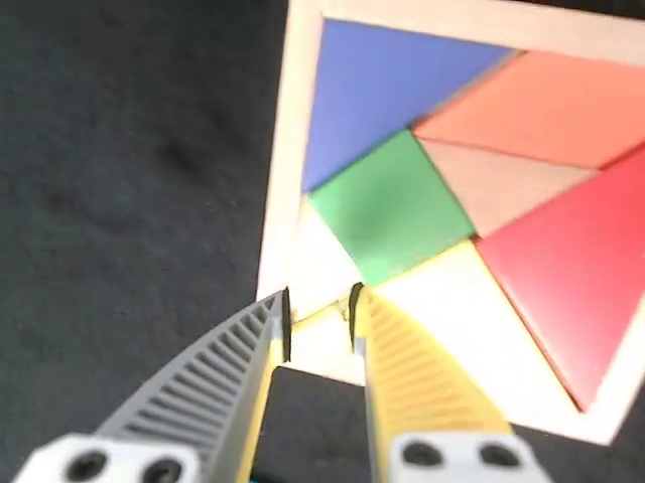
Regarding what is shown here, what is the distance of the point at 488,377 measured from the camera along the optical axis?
14.8 cm

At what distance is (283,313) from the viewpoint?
0.376ft

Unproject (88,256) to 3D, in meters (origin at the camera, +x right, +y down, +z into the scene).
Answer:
(-0.080, 0.007, 0.164)

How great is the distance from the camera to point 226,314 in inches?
6.40

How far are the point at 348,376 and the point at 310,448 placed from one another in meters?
0.041

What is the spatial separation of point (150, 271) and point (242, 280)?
0.033 m

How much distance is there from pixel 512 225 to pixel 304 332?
0.240 feet

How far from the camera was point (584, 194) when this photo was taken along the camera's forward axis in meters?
0.123

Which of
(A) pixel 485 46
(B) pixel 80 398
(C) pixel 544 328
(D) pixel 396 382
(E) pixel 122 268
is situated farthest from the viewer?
(B) pixel 80 398

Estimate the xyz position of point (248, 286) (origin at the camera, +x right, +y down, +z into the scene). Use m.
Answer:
(-0.022, 0.017, 0.157)

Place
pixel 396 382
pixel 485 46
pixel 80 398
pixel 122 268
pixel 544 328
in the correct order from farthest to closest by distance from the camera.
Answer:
pixel 80 398, pixel 122 268, pixel 544 328, pixel 485 46, pixel 396 382

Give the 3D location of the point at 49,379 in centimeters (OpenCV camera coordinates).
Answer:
(-10.7, 5.9, 18.8)

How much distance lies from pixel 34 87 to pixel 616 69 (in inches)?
6.52

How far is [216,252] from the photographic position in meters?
0.154

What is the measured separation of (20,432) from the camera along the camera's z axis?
203 millimetres

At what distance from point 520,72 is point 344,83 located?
0.147 feet

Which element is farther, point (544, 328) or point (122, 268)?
point (122, 268)

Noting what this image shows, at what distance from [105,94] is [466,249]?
0.119 m

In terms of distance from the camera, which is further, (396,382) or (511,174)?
(511,174)

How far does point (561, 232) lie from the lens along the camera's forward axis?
0.128 m

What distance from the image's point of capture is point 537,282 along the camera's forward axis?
134 mm

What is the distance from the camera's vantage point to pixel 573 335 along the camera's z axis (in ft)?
0.450

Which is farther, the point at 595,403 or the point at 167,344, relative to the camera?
the point at 167,344
